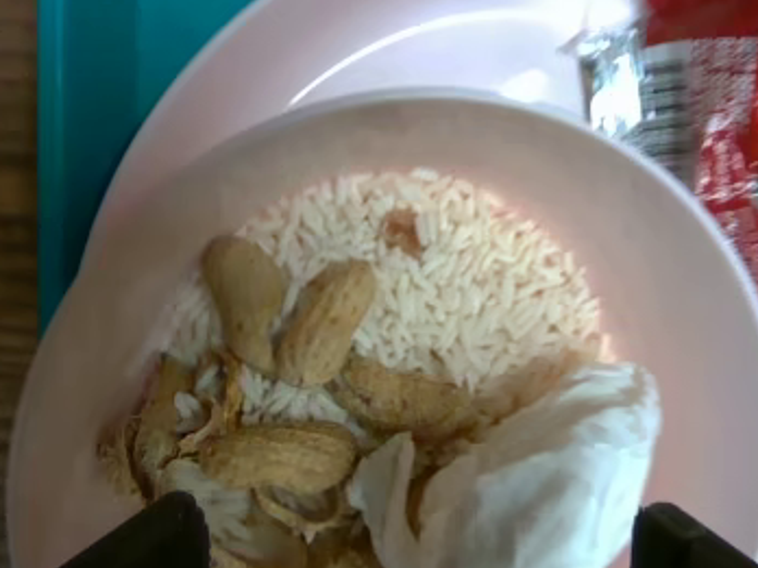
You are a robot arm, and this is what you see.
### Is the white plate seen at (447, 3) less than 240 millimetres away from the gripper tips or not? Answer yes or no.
yes

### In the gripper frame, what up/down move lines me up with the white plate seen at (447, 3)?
60 millimetres up

